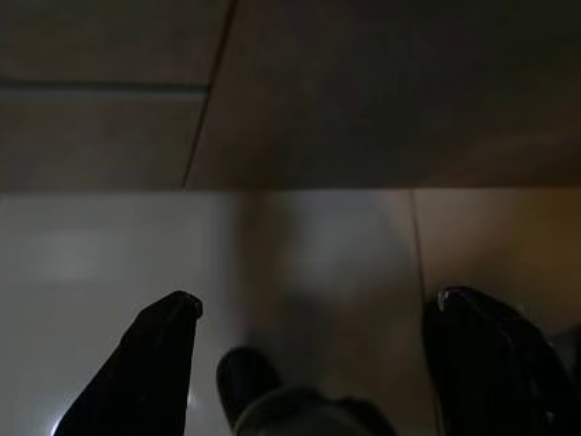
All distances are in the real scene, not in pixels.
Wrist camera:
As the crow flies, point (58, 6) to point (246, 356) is 42 cm.
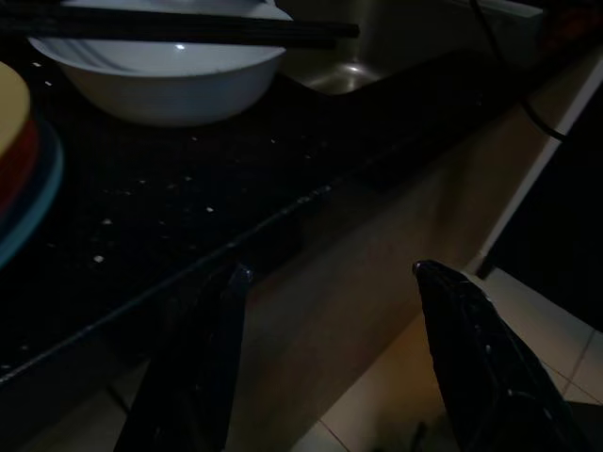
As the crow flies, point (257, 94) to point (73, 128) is 12 cm.
